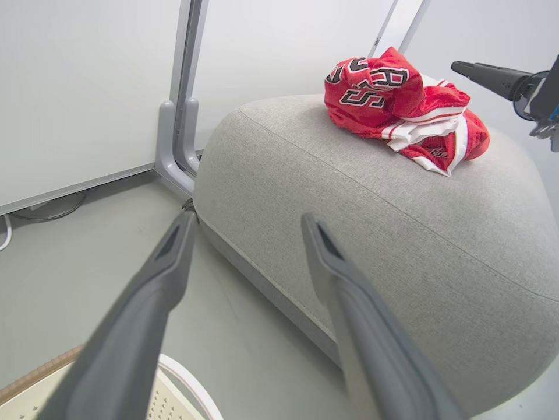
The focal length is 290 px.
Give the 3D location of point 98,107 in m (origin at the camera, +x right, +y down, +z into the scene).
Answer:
(-0.340, -0.193, 0.499)

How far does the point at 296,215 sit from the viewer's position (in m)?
0.401

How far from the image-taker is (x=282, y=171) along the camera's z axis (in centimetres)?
40.5

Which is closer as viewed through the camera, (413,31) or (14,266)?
(14,266)

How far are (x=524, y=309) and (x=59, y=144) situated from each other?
0.706 m

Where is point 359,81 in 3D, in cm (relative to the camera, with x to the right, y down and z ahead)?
(10.1, -16.4, 36.4)

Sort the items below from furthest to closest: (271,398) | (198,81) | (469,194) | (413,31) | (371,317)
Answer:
(413,31), (198,81), (271,398), (469,194), (371,317)

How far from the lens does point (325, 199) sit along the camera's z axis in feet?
1.237

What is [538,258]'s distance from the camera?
0.331 m

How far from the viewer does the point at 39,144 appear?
449mm

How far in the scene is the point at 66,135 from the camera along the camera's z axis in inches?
18.84

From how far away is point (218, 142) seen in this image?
47.5 cm

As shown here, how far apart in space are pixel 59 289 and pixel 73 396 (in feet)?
1.808

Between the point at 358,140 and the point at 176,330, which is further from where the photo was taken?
the point at 176,330

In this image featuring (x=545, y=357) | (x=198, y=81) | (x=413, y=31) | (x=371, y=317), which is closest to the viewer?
(x=371, y=317)

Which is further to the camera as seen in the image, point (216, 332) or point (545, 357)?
point (216, 332)

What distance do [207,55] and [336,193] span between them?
0.495 metres

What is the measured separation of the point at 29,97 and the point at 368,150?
523mm

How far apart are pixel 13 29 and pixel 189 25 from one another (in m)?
0.316

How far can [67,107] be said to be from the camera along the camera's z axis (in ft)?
1.492

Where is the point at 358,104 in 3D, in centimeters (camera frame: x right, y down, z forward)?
(11.0, -14.7, 39.9)

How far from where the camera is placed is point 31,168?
0.458 m

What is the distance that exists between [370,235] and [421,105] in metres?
0.192
